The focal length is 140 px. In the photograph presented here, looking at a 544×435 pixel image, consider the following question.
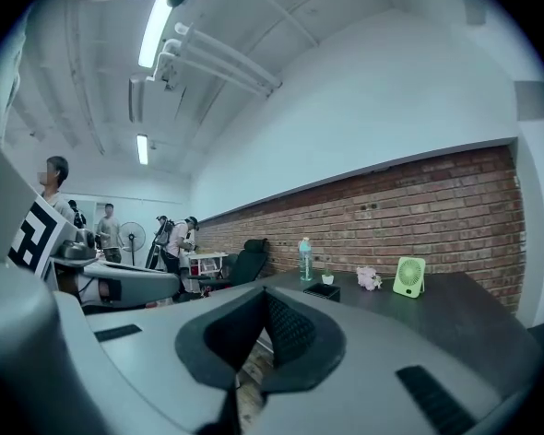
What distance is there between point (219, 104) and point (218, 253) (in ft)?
8.45

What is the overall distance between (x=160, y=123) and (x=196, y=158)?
1.65 meters

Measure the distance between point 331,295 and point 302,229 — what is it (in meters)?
0.89

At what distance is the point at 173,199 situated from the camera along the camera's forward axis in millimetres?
3899

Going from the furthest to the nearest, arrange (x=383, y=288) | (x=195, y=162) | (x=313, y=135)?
(x=195, y=162) → (x=313, y=135) → (x=383, y=288)

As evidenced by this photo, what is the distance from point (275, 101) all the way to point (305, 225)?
4.991 ft

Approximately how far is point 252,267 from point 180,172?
4.47 metres

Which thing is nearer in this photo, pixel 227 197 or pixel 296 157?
pixel 296 157

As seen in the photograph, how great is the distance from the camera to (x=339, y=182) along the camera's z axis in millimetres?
1019

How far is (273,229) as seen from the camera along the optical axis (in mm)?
1527

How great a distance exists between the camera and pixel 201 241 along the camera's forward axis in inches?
138.50

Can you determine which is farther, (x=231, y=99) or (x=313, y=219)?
(x=231, y=99)

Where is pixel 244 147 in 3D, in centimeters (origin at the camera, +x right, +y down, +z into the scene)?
(-38.1, -98.6, 183.5)

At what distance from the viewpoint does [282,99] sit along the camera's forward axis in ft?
4.39

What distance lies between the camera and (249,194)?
5.452 ft

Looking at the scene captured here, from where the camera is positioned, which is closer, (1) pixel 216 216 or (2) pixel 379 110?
(2) pixel 379 110

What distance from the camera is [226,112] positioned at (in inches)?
83.08

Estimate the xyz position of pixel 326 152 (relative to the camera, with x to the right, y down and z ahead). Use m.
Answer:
(0.412, -0.490, 0.959)

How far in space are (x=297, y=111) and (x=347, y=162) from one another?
0.80 m

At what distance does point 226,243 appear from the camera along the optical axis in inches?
92.96

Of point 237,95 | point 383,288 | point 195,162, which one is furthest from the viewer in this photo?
point 195,162

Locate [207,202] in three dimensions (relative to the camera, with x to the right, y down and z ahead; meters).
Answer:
(-1.365, -0.330, 2.802)

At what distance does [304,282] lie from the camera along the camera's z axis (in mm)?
809
